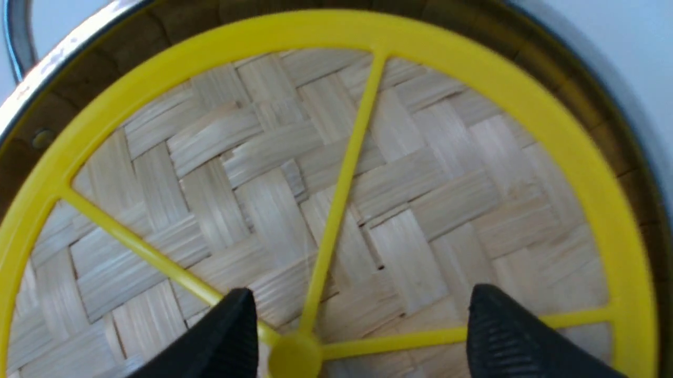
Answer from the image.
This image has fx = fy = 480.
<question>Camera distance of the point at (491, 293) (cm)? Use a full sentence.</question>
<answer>The distance from the camera to the point at (491, 293) is 10.8 cm.</answer>
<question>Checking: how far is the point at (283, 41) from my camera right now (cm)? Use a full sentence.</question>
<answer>The range from the camera to the point at (283, 41) is 14.6 cm.</answer>
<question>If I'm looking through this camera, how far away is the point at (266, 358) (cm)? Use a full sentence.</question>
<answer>In camera coordinates, the point at (266, 358) has a depth of 12.2 cm.</answer>
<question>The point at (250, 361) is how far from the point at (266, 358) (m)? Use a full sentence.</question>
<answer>The straight-line distance between the point at (266, 358) and the point at (250, 361) is 0.013 m.</answer>
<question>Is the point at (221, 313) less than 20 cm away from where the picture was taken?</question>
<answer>Yes</answer>
